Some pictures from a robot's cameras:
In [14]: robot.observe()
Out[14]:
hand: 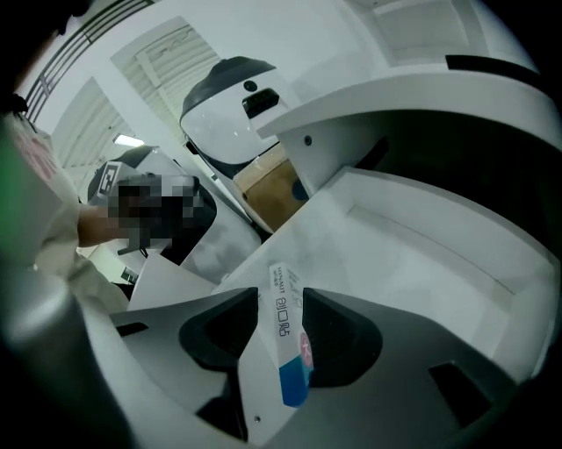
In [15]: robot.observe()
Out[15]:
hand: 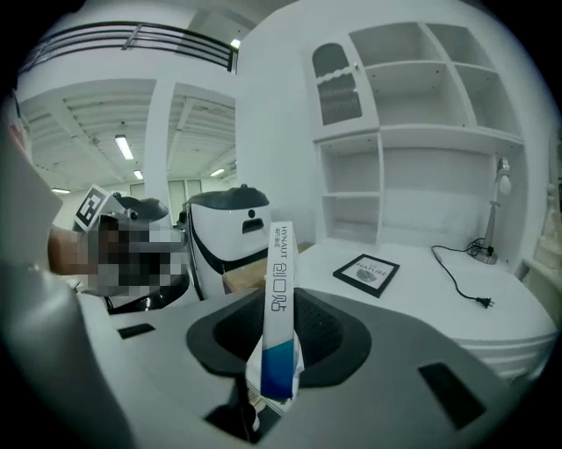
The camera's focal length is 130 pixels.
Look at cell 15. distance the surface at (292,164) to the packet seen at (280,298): 39.5 inches
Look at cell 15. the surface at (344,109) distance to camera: 16.8 inches
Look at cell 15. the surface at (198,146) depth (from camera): 117.3 inches
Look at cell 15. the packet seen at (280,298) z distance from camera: 3.9 inches
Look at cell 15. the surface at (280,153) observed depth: 40.1 inches
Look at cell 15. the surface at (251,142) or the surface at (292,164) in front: the surface at (292,164)
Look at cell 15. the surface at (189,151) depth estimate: 120.9 inches
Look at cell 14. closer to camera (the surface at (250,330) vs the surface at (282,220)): the surface at (250,330)
